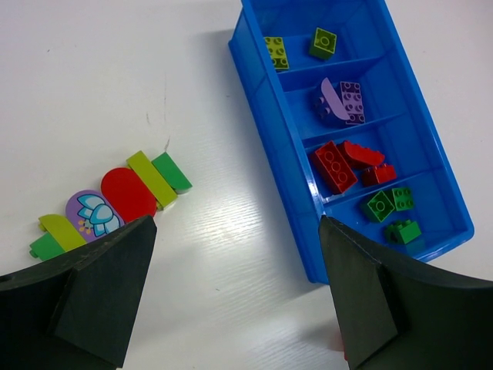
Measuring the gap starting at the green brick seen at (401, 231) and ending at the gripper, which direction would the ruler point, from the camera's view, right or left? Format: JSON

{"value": "left"}

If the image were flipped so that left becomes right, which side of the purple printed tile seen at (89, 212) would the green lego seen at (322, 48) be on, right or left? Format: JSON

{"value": "left"}

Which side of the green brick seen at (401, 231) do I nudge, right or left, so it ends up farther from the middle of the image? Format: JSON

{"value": "left"}

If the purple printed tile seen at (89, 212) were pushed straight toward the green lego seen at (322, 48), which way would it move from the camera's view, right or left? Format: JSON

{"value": "right"}

